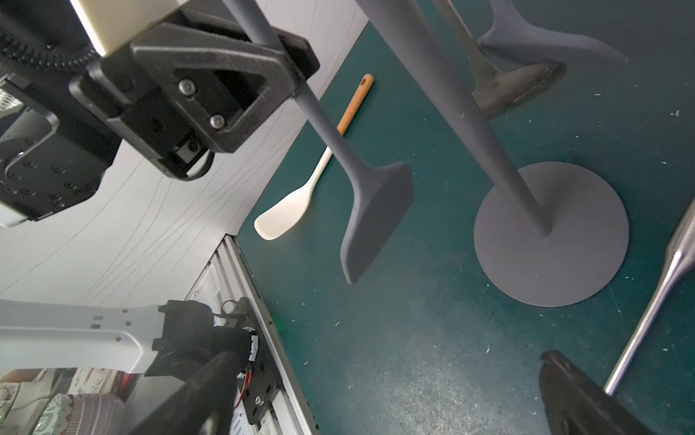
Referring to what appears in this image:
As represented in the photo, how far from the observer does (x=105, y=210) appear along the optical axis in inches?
25.47

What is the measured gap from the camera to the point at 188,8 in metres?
0.156

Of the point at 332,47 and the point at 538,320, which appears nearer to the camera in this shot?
the point at 538,320

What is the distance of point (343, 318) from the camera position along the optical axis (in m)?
0.439

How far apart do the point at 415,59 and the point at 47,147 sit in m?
0.245

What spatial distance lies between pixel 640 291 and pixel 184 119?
13.83 inches

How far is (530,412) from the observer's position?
0.256 meters

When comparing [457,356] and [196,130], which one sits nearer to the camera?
[196,130]

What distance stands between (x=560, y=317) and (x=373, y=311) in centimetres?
21.5

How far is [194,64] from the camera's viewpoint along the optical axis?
0.526ft

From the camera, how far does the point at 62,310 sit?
1.255ft

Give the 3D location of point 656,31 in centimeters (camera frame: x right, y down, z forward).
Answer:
(32.3, -18.1, 27.2)

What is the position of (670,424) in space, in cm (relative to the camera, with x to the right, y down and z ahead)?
(22.3, 13.4, 19.6)

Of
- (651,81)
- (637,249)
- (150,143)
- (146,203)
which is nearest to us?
(150,143)

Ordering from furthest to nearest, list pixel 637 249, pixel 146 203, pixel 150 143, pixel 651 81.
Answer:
pixel 146 203 > pixel 651 81 > pixel 637 249 > pixel 150 143

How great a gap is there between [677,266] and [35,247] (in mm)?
897

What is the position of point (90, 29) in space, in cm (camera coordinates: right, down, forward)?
(-13.2, -9.1, 17.1)

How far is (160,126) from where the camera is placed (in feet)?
0.617

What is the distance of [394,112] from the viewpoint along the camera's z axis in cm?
51.9

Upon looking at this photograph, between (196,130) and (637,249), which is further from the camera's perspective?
(637,249)

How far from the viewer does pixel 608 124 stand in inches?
11.00

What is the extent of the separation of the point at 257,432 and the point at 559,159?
51.6 cm

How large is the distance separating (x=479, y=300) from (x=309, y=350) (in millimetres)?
259
